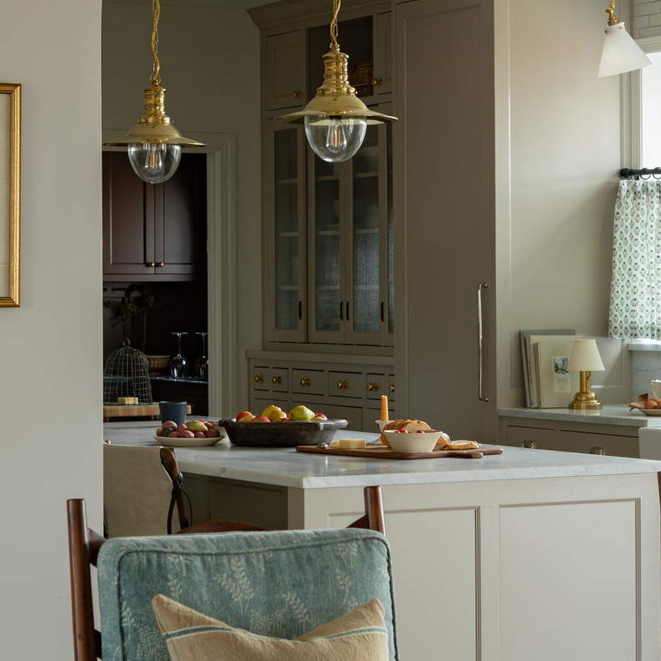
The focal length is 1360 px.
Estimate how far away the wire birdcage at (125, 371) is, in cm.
800.0
